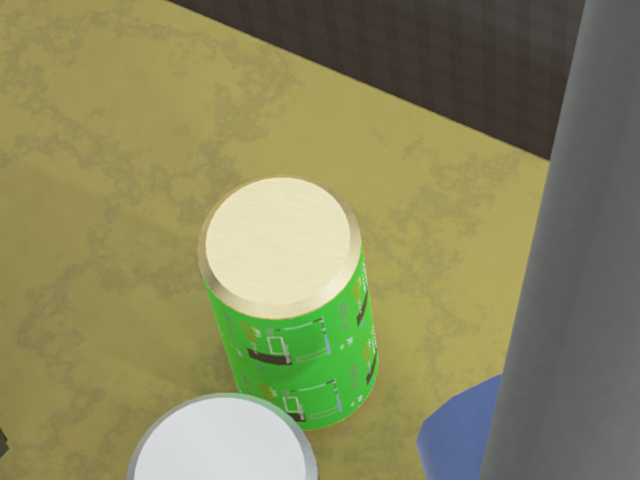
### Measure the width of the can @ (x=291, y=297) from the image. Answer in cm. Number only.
6

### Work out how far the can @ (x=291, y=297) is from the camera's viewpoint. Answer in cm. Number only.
73

